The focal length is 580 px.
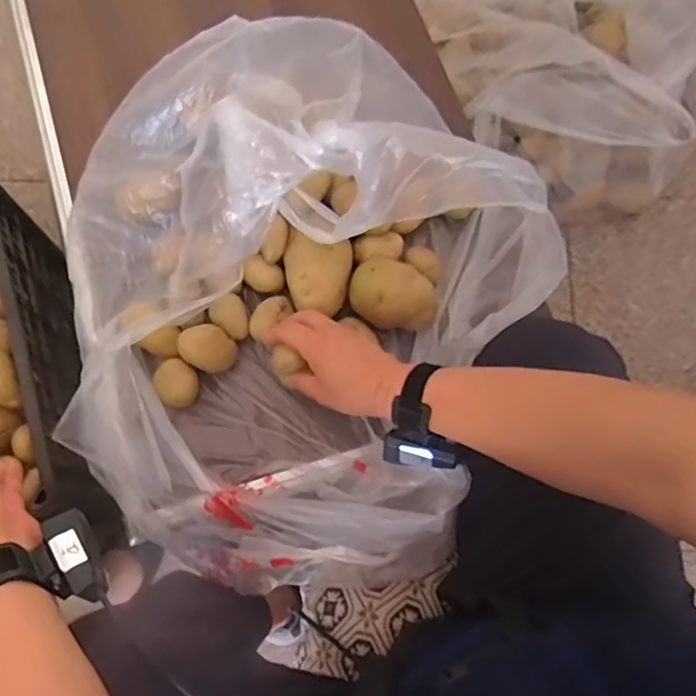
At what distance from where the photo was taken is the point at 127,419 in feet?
1.868

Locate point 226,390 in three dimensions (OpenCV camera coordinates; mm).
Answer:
(-150, 52, 674)

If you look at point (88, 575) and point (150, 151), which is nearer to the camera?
point (88, 575)

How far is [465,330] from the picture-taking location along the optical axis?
658mm

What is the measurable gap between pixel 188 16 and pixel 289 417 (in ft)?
2.058

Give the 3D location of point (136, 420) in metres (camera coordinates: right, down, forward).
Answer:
(-0.223, 0.077, 0.573)

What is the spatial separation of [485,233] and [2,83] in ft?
3.419

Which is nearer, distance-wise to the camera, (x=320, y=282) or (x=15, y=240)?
(x=320, y=282)

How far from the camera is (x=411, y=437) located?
0.547 meters

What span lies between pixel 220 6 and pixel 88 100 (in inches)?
9.81

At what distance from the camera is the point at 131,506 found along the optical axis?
1.966ft

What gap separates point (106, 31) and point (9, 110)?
412mm

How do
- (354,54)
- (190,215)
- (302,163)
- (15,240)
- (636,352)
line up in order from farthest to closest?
(636,352) → (15,240) → (354,54) → (190,215) → (302,163)

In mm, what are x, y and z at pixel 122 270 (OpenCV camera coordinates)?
(-270, -90, 660)

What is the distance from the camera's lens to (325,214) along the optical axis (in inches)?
26.22

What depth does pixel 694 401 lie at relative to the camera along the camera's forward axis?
39.5 centimetres

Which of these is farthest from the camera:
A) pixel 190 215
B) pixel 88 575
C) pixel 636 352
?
pixel 636 352

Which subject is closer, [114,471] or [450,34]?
[114,471]

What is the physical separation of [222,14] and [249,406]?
23.94 inches

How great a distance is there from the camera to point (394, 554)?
55.8 cm

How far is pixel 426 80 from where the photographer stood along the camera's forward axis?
851 mm

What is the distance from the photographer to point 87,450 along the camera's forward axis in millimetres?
563

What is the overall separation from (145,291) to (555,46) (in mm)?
796
